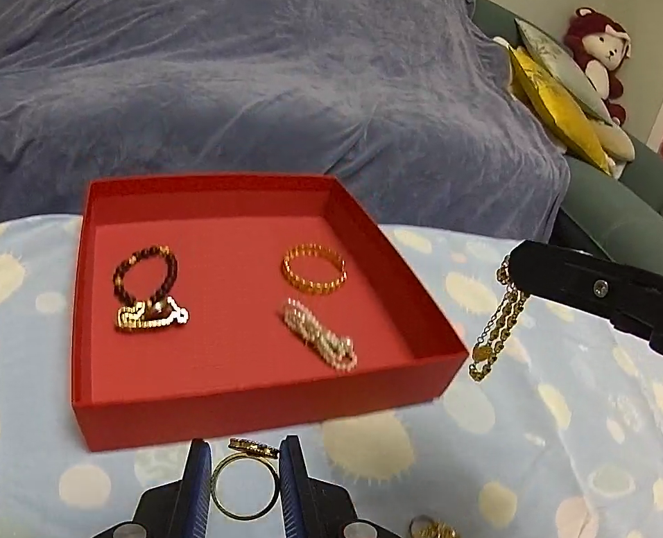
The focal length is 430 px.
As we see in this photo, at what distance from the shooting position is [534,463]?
278 mm

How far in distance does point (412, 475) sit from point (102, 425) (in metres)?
0.186

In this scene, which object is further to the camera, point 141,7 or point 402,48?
point 402,48

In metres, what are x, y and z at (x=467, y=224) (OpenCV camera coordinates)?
(0.345, -0.120, 1.049)

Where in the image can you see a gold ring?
(245,488)

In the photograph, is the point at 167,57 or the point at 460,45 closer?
the point at 167,57

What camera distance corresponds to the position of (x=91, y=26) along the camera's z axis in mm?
866

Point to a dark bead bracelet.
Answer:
[146,276]

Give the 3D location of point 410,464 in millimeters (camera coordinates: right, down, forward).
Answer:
(54, 120, 251)

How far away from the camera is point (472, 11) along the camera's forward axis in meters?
1.452

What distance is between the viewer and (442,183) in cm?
99.0

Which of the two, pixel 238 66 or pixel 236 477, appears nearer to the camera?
pixel 236 477

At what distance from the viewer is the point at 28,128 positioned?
0.619 metres

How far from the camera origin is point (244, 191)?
1.326ft

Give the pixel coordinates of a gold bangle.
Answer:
(314, 270)

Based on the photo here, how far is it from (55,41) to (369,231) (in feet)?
3.411

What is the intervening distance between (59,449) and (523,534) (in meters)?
0.299

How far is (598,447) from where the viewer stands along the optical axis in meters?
0.312

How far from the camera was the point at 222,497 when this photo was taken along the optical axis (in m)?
0.200

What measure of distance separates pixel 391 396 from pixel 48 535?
219 mm

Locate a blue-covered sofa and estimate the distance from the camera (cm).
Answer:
(177,75), 80.8 cm
